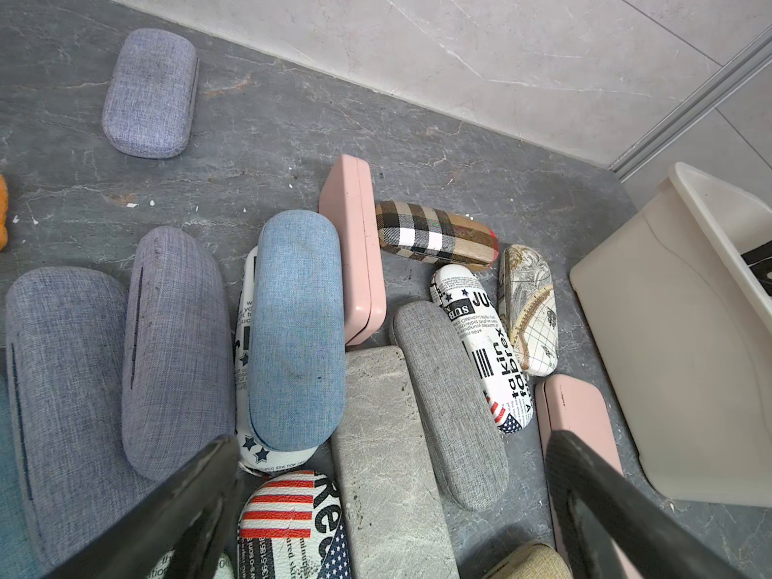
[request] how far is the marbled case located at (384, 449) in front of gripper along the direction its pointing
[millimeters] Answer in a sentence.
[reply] Moving straight along its axis, the tool tip reaches the level of the marbled case located at (384, 449) after 92 mm.
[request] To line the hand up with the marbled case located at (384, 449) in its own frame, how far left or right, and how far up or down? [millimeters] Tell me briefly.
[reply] It's 8 mm left and 123 mm down.
